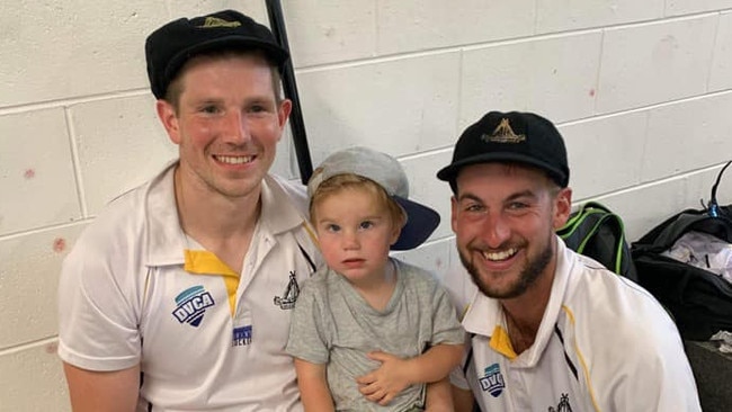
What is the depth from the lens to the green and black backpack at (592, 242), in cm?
201.2
